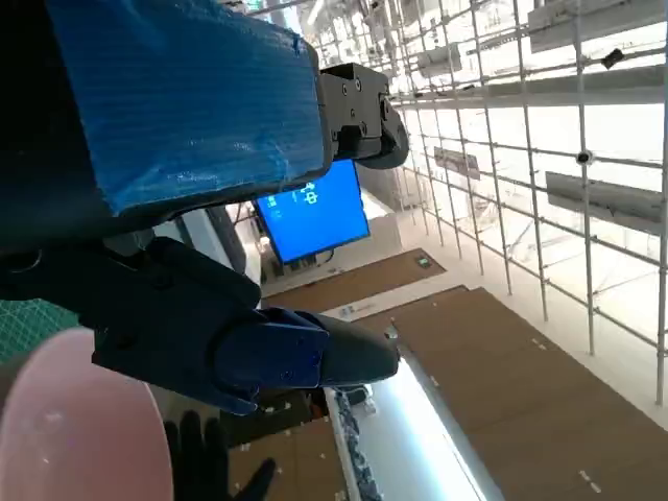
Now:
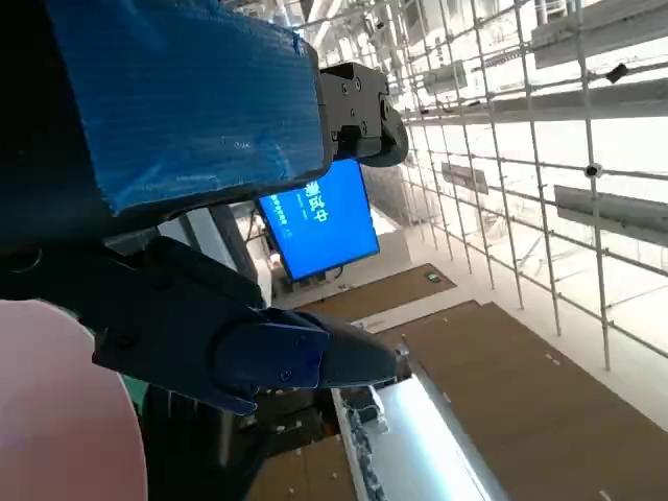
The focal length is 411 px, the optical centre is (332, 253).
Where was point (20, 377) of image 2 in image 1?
out of view
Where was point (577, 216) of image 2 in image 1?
[567, 203]
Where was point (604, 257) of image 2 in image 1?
[593, 244]
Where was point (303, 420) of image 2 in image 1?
[292, 401]
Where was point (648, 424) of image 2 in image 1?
[628, 407]
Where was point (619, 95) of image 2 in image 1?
[613, 81]
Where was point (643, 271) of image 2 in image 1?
[630, 258]
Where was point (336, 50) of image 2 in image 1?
[330, 29]
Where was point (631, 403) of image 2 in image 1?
[613, 387]
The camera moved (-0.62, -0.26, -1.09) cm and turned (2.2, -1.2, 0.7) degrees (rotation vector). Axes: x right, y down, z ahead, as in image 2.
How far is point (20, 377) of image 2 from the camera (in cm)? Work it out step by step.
In image 1: out of view, so can't triangulate
Depth by eye ≈ 27.3 cm
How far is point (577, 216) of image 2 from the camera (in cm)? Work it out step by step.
In image 1: (567, 203)
Lens distortion: small
With the camera's turn undone = (567, 203) rotated by (-2.2, 1.2, -0.7) degrees = (577, 215)
Parallax in y = 215 − 216 = -1 px, too small to triangulate
Depth by eye ≈ 288.0 cm
